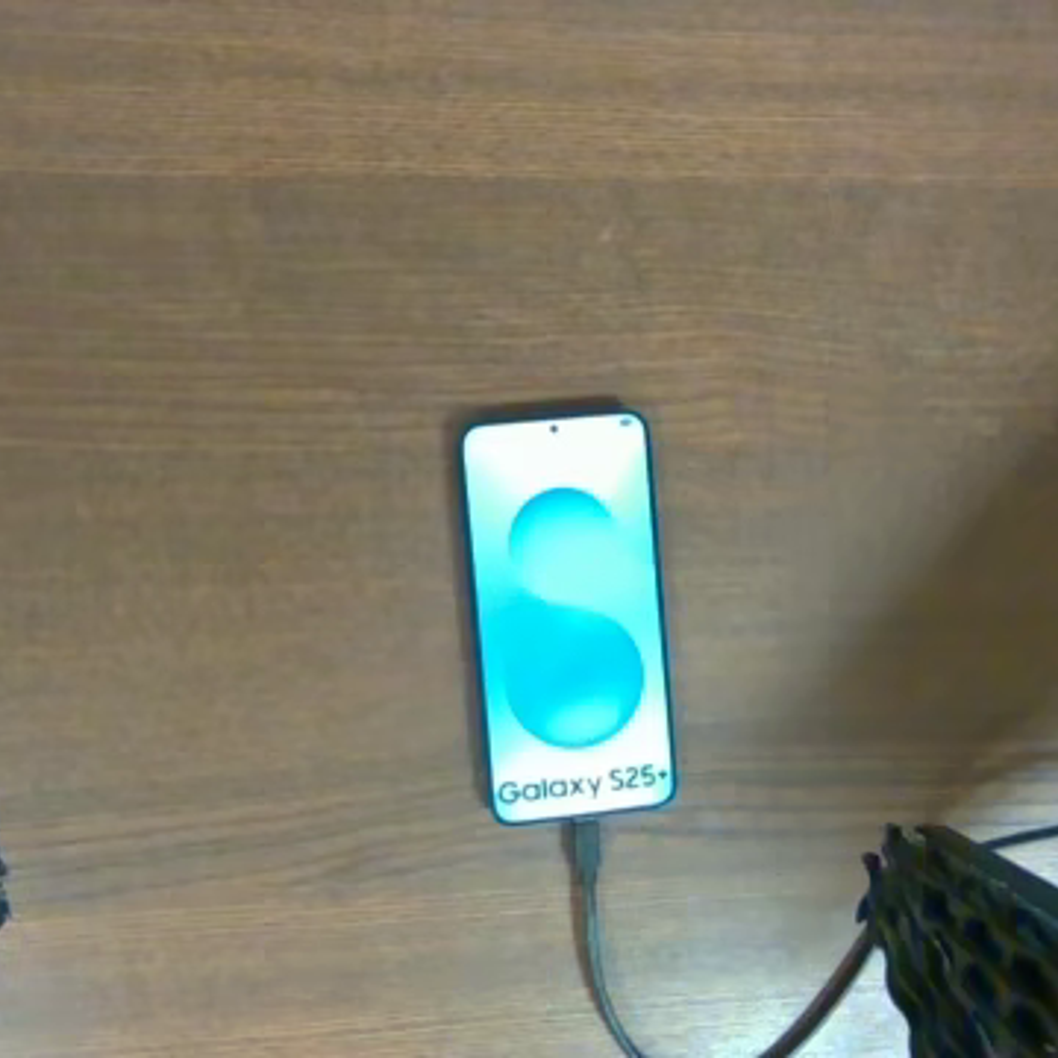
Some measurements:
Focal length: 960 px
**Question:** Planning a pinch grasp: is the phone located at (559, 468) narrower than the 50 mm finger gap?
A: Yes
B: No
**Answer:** B

